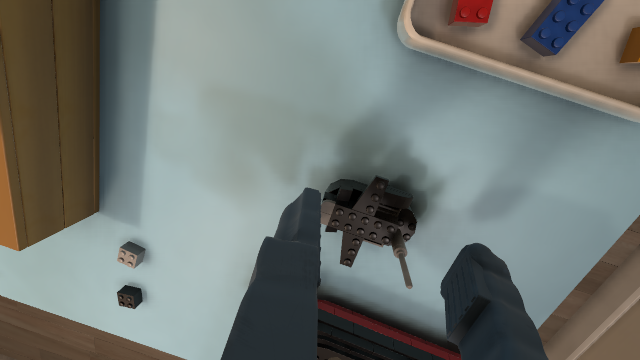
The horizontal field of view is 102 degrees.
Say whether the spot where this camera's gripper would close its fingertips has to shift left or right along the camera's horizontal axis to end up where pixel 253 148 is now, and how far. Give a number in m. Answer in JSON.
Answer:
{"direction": "left", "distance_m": 0.043}

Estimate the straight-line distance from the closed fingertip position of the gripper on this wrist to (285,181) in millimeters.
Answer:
46

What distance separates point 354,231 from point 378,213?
18 mm

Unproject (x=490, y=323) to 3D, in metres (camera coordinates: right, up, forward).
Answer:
(0.063, -0.053, 0.096)

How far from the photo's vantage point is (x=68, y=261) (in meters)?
0.24

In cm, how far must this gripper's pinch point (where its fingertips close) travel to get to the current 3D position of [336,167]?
4.2

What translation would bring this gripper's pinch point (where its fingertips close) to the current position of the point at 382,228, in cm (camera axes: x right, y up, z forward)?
(4.1, -0.9, 0.6)

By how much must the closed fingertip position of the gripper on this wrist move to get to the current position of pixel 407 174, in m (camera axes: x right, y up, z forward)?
(0.061, 0.024, 0.022)

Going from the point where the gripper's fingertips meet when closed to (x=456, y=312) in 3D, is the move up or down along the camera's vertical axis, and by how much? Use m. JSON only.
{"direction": "down", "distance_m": 0.039}

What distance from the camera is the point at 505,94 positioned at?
14.8 centimetres

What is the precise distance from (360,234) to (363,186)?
0.106 ft

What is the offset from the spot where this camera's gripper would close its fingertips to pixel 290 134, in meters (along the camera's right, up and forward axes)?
(-0.016, 0.051, 0.023)

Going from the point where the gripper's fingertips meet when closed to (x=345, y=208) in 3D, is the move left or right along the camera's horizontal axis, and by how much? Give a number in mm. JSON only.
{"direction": "right", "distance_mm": 18}

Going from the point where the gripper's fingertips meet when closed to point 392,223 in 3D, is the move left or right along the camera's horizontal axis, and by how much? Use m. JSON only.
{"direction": "right", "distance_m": 0.046}

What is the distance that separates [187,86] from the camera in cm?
17.0

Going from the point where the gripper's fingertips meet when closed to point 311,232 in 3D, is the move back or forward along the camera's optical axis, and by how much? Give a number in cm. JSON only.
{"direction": "back", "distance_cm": 4.6}

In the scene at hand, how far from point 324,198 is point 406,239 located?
61 millimetres

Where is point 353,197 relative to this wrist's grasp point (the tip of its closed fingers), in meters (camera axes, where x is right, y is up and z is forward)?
(0.024, 0.009, 0.016)

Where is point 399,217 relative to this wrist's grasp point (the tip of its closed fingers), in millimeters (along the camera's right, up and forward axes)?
(54, -4, 16)

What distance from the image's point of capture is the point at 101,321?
265mm
